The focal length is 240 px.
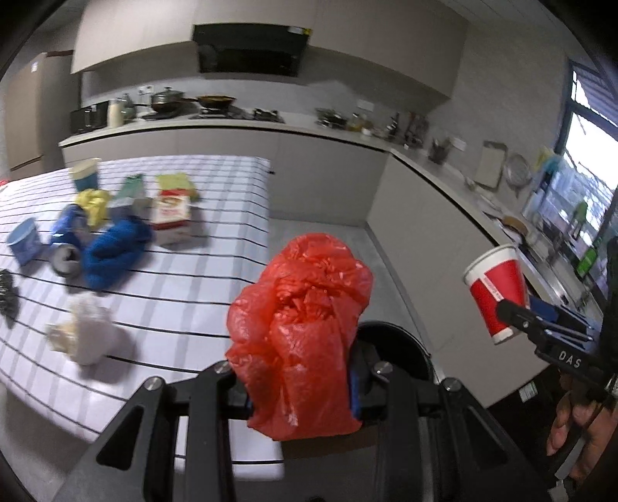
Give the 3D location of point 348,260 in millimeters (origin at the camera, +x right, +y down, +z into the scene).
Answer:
(25, -2, 124)

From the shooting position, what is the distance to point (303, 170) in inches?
66.44

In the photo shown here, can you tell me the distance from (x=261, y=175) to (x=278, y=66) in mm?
1701

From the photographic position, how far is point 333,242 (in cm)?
13.4

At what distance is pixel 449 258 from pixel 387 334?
33.45 inches

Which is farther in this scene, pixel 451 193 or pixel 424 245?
pixel 424 245

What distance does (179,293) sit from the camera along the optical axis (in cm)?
23.0

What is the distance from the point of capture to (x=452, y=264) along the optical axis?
1.056 meters

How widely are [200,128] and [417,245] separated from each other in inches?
65.43

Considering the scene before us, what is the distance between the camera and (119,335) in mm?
173

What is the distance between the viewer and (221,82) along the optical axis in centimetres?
151.6

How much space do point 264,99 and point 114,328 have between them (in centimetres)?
215.7

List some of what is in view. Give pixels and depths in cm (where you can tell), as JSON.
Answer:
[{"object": "white crumpled wad", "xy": [83, 335]}, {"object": "carton", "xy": [172, 216], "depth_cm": 27.7}, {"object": "blue cup", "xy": [24, 239]}, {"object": "blue can", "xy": [68, 246]}, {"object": "blue cloth", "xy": [114, 250], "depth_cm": 21.5}, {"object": "black trash bin", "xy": [401, 347], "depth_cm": 50.0}]

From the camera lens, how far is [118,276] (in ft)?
0.703

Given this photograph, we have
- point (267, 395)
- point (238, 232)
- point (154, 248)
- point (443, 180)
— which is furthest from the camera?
point (443, 180)

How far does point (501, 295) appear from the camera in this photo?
154mm

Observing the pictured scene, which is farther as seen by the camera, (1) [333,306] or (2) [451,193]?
(2) [451,193]

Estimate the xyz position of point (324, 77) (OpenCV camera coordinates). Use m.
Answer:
(0.204, -1.639, 1.593)
